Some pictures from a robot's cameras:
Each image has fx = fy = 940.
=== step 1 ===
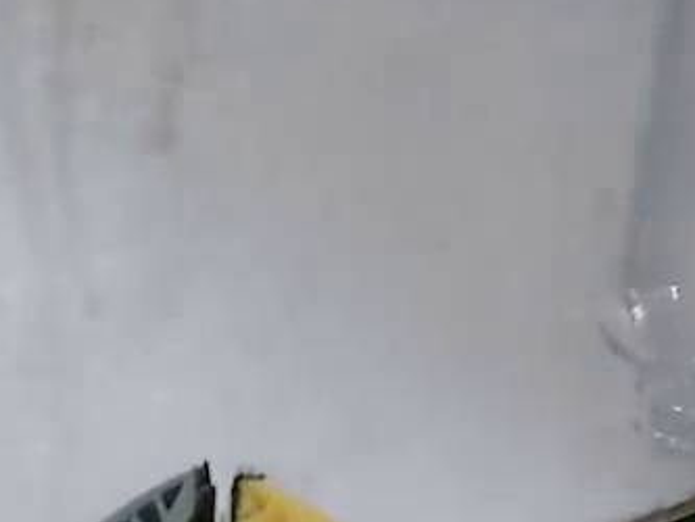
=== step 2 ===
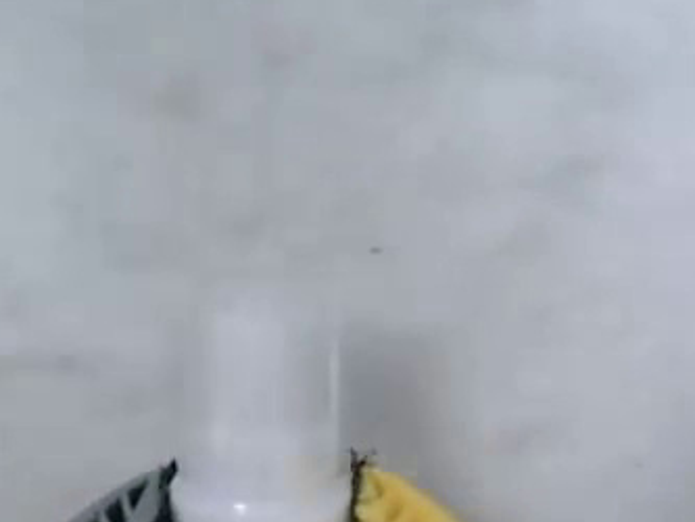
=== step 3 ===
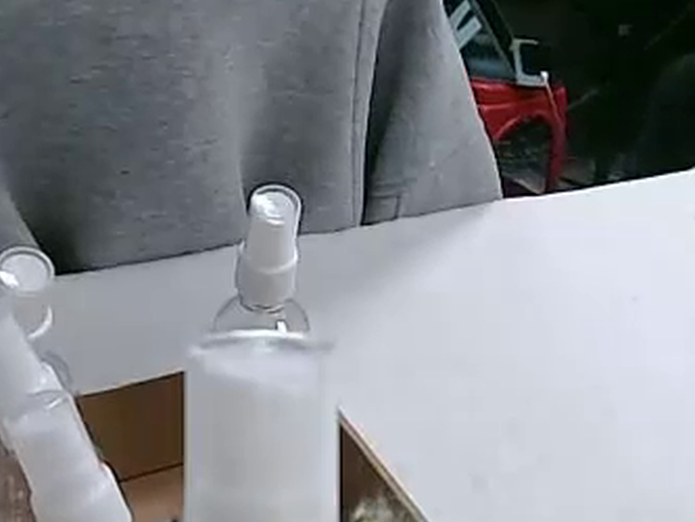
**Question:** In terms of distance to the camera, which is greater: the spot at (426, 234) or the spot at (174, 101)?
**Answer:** The spot at (426, 234).

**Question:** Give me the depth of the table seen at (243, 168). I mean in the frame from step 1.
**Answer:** 19.7 cm.

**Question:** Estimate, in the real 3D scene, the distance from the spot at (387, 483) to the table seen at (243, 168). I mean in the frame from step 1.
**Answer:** 7.5 cm.

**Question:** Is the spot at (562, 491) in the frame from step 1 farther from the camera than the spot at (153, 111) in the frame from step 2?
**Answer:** Yep.

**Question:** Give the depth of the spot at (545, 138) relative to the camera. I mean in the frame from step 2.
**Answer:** 14.1 cm.

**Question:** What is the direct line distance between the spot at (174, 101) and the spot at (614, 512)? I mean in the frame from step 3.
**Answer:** 28.7 cm.

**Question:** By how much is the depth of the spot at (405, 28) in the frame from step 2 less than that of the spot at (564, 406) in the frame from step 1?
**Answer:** 6.1 cm.

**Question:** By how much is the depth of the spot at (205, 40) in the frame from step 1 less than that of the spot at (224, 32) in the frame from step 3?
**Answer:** 27.4 cm.

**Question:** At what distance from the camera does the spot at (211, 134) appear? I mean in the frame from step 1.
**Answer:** 19.7 cm.

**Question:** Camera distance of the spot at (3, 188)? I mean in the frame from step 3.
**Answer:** 46.5 cm.

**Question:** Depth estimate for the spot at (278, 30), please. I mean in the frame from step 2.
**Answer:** 13.7 cm.

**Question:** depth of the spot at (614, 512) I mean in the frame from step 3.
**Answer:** 41.6 cm.

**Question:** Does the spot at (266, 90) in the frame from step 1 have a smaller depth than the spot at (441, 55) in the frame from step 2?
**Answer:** Nope.

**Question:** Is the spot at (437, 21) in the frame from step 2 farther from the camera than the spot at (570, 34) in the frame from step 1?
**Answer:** Nope.

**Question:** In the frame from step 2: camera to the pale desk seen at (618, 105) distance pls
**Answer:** 14.0 cm.

